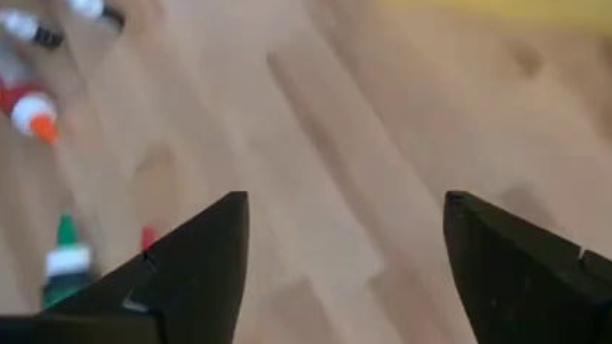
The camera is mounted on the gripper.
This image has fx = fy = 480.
the depth at the point at (119, 8)? -> The point at (119, 8) lies at roughly 369 mm from the camera.
What distance separates the point at (505, 256) from the camera? -> The estimated depth of the point at (505, 256) from the camera is 81 mm.
what is distance of the point at (543, 180) to the camera -> The range from the camera to the point at (543, 180) is 247 mm.
Along the viewing direction, how far away is the point at (319, 6)? -> From where the picture was taken, the point at (319, 6) is about 305 mm away.
What's the length of the vector from the point at (169, 259) to the point at (543, 180)? -> The actual distance between the point at (169, 259) and the point at (543, 180) is close to 226 mm.
